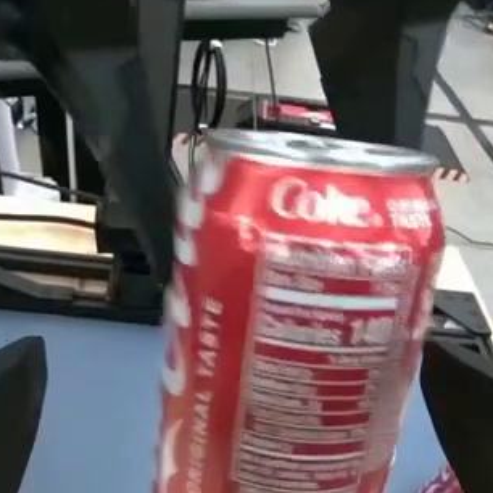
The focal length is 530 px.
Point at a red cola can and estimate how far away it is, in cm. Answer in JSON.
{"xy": [308, 236], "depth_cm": 10.0}
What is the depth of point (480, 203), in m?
2.414
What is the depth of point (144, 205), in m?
0.133
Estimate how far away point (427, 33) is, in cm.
13.9
